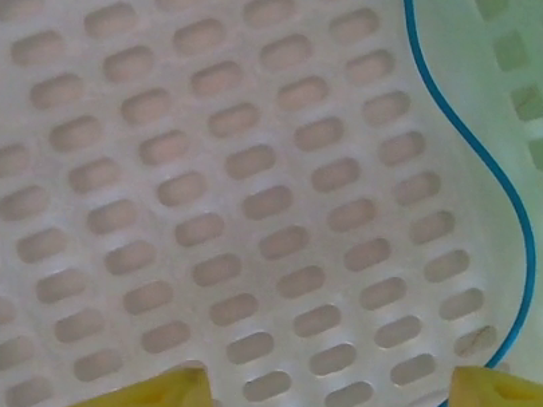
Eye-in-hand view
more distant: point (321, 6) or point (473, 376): Point (321, 6).
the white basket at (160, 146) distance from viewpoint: 112 millimetres.
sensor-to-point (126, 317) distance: 116 millimetres.
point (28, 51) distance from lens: 111 millimetres.
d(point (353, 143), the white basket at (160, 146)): 40 millimetres.
